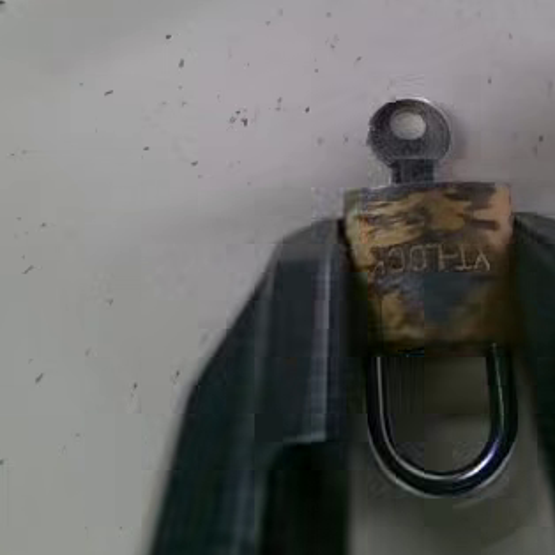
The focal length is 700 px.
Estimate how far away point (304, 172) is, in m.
0.112
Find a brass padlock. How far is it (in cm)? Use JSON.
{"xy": [432, 243], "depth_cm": 8.9}
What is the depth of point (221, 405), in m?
0.067
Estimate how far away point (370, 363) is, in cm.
9.1
